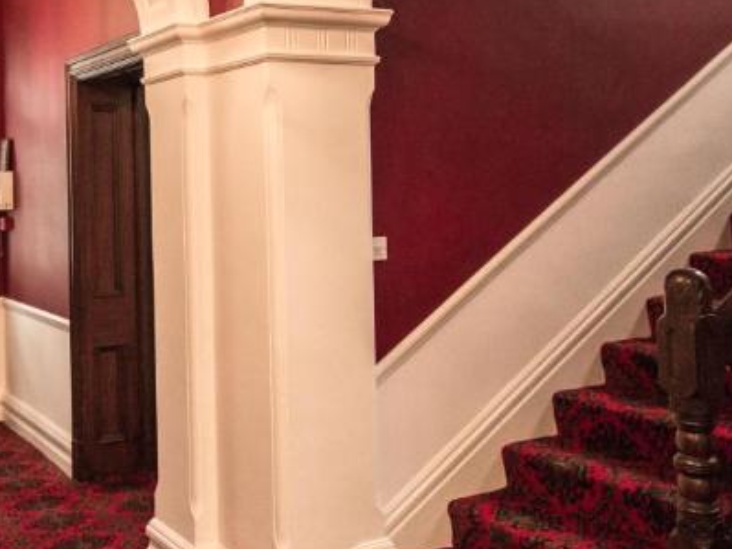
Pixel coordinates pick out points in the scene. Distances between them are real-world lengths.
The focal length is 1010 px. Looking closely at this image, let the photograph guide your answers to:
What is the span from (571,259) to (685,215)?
69 centimetres

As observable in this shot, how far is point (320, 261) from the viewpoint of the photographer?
3.74 metres

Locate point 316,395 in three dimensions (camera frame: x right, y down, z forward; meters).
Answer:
(-0.19, 0.43, 3.78)

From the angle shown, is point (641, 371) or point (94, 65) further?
point (94, 65)

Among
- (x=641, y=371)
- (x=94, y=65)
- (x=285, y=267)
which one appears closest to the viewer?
(x=285, y=267)

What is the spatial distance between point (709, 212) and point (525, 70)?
47.2 inches

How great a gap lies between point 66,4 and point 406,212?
9.14ft

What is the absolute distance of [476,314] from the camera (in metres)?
4.32

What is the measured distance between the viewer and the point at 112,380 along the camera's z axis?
5.66 meters

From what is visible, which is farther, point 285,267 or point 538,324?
point 538,324

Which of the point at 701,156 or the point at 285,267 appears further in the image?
the point at 701,156

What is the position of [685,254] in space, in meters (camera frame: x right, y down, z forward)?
(1.40, -0.11, 4.90)

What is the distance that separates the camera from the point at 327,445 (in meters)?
3.82

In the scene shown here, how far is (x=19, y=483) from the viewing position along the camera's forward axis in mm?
5486

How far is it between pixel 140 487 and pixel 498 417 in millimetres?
2164

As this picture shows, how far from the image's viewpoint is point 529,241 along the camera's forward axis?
4.44 m

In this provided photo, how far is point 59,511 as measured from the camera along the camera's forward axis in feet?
16.6

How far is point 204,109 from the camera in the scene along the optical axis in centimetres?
390

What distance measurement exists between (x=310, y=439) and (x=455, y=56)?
65.2 inches

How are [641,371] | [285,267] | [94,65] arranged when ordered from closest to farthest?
[285,267] < [641,371] < [94,65]

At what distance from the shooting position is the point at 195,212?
395 centimetres

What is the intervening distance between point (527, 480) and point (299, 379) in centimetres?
110

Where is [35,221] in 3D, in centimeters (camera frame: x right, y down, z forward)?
(-210, -33, 621)
